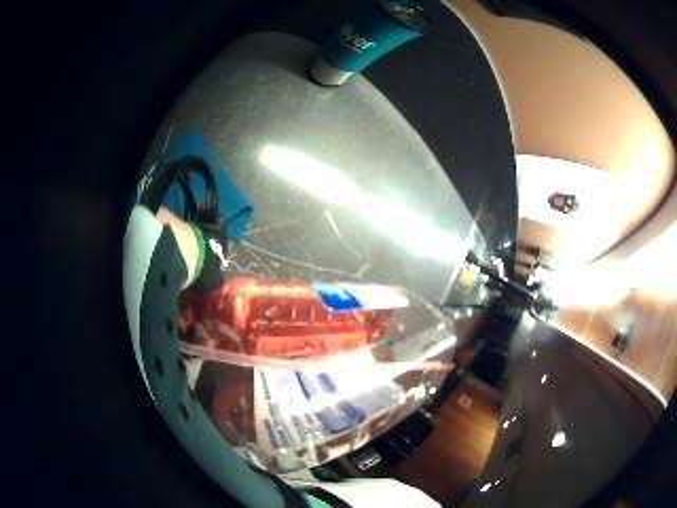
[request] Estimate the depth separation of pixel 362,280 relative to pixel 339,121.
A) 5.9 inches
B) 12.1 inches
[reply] A
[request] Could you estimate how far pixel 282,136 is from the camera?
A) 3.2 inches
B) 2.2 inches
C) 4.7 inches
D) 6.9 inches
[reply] D
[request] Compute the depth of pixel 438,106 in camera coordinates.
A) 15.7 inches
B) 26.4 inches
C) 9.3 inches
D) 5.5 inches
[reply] C
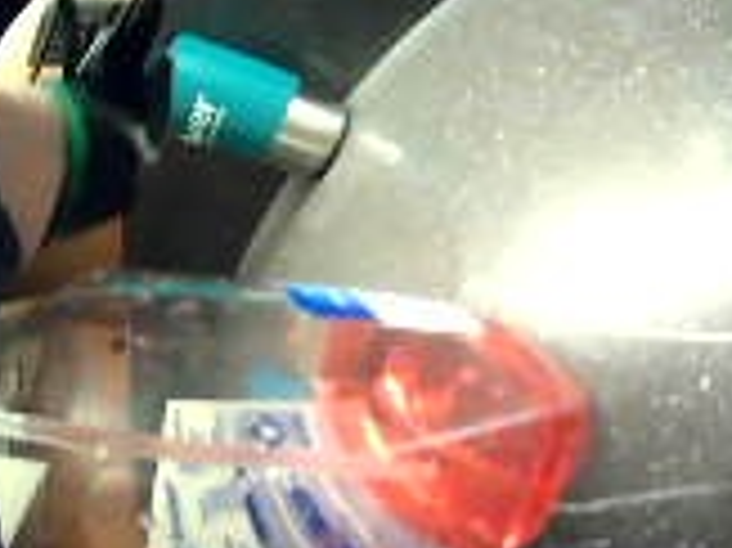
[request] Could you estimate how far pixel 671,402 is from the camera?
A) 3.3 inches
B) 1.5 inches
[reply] A
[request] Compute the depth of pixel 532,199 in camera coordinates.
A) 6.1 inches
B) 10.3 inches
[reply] A
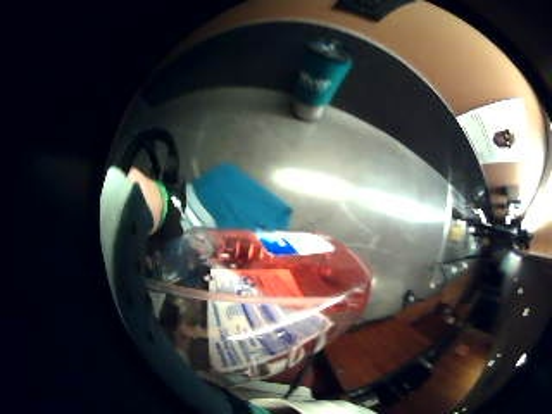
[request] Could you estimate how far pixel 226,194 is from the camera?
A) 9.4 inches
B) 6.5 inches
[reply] A
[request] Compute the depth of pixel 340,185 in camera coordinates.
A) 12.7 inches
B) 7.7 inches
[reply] A
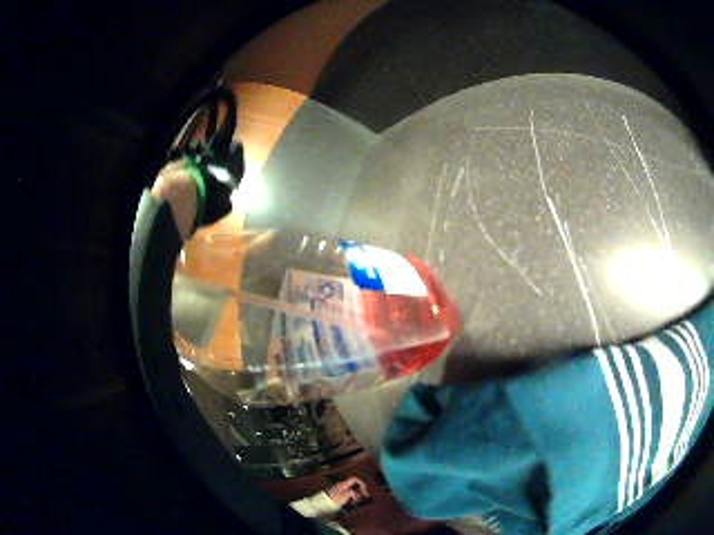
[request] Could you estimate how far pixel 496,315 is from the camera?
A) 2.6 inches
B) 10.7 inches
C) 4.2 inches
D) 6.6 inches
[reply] D
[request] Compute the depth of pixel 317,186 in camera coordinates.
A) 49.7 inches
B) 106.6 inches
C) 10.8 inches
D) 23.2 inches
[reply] D
